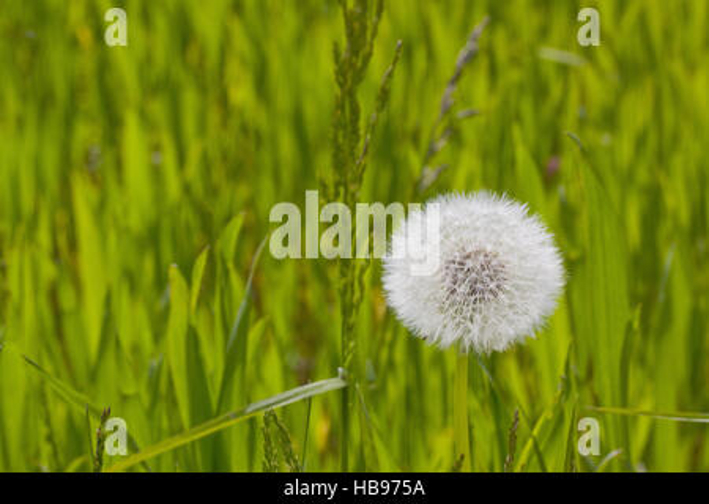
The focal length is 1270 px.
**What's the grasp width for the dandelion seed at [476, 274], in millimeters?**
I'd put it at 45 millimetres.

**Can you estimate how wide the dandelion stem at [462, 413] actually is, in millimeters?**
Close to 3 millimetres.

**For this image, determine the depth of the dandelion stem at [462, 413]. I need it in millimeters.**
Estimated at 318 millimetres.

